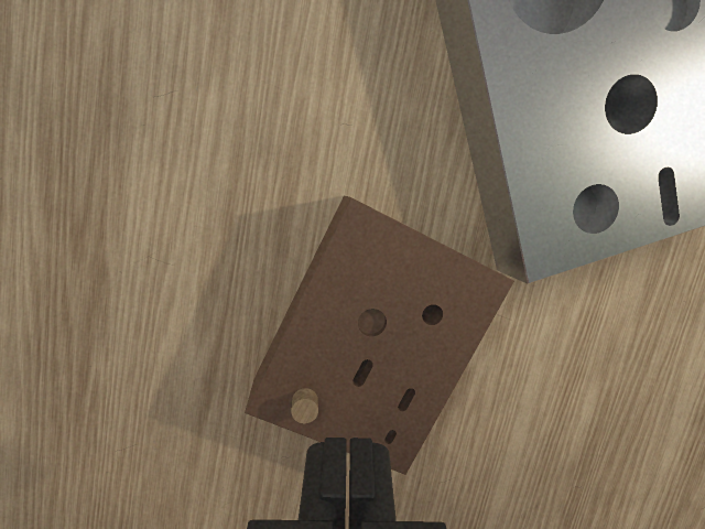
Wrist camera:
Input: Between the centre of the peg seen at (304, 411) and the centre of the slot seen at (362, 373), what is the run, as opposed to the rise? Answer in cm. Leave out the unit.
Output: 2.9
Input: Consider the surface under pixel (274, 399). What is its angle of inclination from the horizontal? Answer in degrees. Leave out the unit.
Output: 0
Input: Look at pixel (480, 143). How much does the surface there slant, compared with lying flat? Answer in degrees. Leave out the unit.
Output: 90
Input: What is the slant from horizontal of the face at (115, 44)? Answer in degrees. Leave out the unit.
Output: 0
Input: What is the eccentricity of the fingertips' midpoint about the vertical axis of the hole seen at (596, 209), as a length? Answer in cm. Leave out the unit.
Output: 14.0
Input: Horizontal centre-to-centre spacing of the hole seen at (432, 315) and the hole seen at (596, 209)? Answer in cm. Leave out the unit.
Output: 8.8
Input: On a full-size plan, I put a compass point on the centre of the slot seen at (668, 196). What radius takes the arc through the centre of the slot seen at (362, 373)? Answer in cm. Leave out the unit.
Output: 16.1
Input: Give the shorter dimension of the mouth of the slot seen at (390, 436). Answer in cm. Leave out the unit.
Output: 0.4
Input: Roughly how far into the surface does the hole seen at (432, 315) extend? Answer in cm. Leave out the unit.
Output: 1.3
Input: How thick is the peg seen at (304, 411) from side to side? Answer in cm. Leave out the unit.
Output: 1.1
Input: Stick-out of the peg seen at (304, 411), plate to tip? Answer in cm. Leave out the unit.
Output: 0.9
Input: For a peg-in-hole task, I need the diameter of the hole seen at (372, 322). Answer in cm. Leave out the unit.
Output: 1.3
